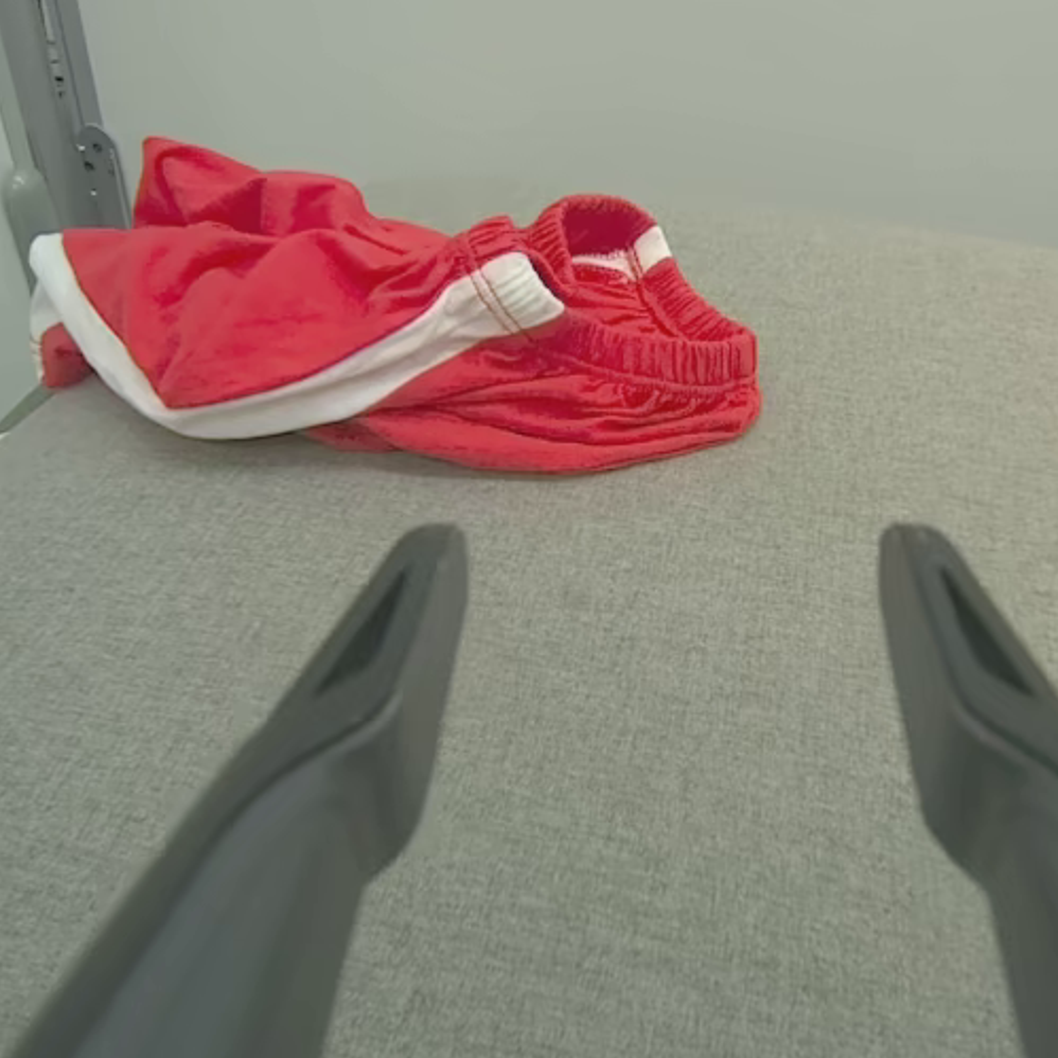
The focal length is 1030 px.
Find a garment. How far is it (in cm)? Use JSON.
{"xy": [503, 346], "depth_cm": 32.1}
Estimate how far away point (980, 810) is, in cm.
8.1
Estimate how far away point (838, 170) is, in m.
0.808
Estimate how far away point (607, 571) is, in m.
0.293
